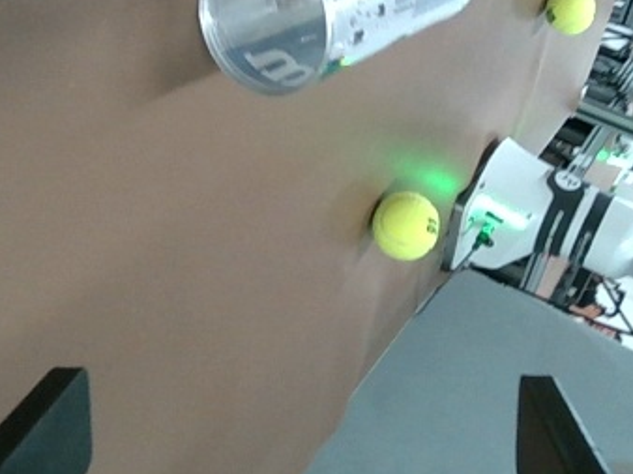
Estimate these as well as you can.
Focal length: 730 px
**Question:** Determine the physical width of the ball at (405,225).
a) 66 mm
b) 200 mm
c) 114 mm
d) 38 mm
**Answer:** a)

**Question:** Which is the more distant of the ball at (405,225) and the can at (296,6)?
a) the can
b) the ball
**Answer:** b)

